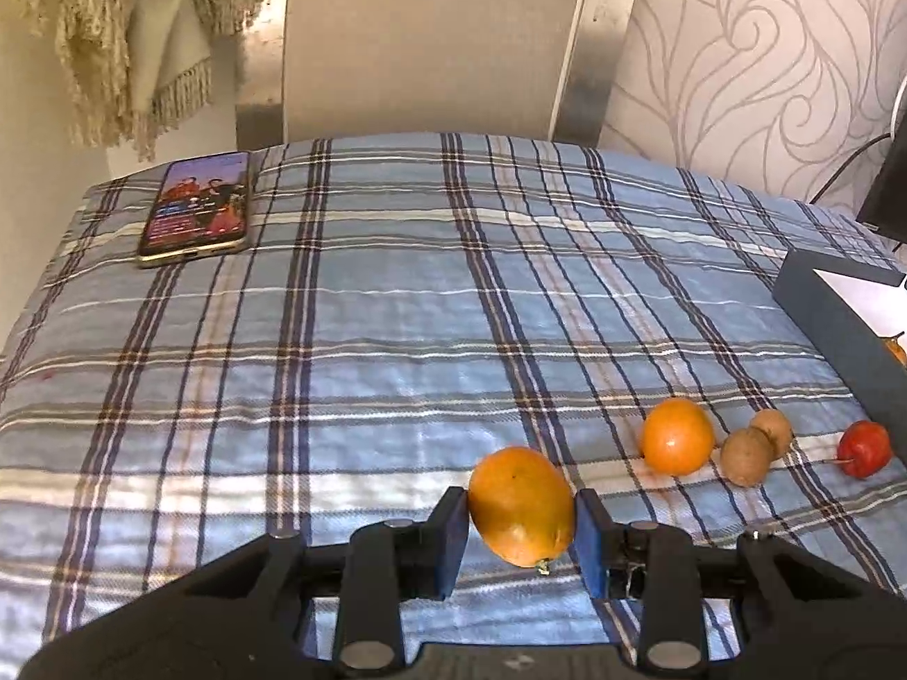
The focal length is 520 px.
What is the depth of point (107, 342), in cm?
20.1
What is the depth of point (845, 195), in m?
0.69
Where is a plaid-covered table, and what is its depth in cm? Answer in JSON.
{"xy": [385, 334], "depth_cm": 24.3}
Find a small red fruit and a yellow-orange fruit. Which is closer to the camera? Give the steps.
Small red fruit: pixel (864, 449), depth ≈ 21.8 cm
Yellow-orange fruit: pixel (522, 505), depth ≈ 13.9 cm
Depths: 13.9 < 21.8
Closer to the camera: yellow-orange fruit
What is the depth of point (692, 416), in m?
0.20
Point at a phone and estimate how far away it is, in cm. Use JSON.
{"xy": [199, 209], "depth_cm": 29.0}
